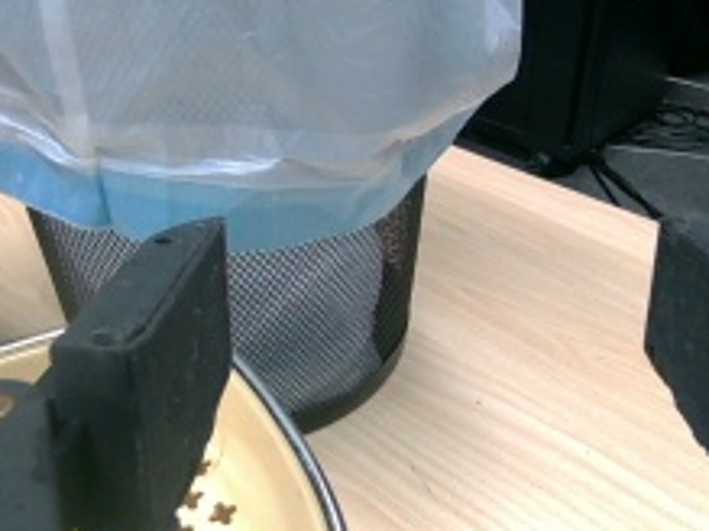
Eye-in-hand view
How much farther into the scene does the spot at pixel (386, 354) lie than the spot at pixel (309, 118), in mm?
approx. 151 millimeters

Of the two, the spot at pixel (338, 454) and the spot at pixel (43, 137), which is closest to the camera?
the spot at pixel (43, 137)

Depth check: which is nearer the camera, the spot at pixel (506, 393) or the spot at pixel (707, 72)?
the spot at pixel (506, 393)

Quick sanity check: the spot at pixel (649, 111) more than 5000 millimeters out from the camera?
nope

